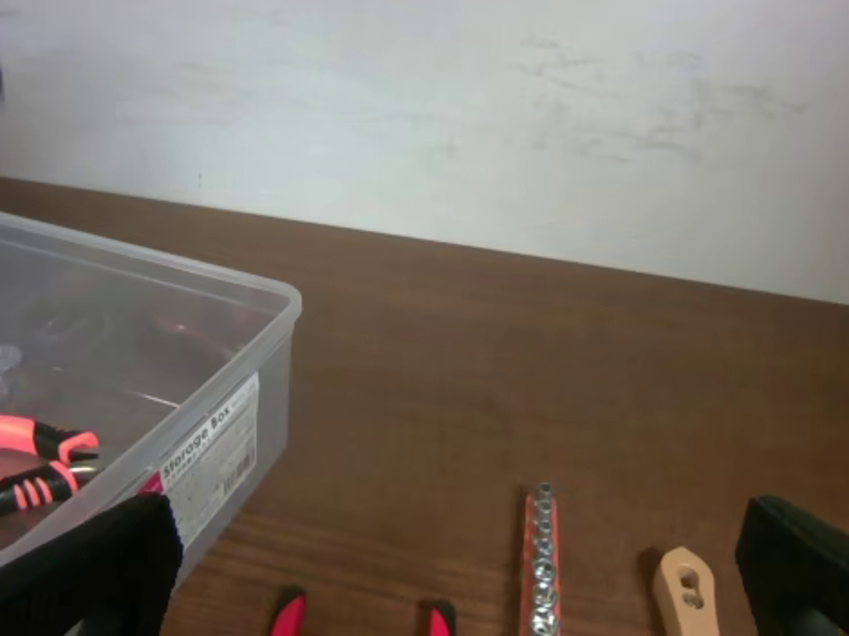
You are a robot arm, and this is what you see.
(1) Is the target, the printed label at column 206, row 467, left or right of where the fingers are?
(a) left (b) right
Solution: a
(2) How far forward, along the gripper's axis, is the printed label at column 206, row 467 from the tips of the jaws?
(a) 122 millimeters (b) 74 millimeters
Solution: a
(3) Which is the closer one to the gripper tips, the container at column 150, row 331 or the wooden handle?
(a) the wooden handle (b) the container
Solution: a
